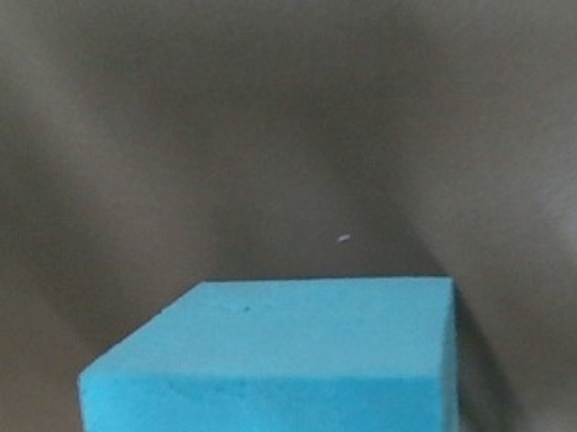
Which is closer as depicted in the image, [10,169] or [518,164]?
[518,164]

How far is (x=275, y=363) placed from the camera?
12.0 centimetres

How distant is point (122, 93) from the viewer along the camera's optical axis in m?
0.177

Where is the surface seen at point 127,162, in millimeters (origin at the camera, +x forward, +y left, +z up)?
(180, 37, 13)

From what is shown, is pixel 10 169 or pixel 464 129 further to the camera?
pixel 10 169

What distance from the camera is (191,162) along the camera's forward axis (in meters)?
0.176

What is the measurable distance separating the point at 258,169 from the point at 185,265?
0.030 metres

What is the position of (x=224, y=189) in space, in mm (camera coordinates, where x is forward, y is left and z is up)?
(175, 15, 6)

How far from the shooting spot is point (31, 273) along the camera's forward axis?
19.2 cm

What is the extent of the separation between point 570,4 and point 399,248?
64mm

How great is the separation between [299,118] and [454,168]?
36 millimetres

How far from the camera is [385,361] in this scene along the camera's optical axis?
116 millimetres

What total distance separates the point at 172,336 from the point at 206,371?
2.1 centimetres

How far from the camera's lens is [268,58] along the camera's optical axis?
16.7 cm

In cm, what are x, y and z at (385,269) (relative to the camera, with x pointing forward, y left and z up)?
(17.0, -2.2, -1.2)

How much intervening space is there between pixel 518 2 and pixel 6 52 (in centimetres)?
11.8

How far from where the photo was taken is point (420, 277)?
16.8cm

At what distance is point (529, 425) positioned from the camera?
0.552 feet

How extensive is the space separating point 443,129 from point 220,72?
0.052m

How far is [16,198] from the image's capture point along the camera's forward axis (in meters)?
0.189
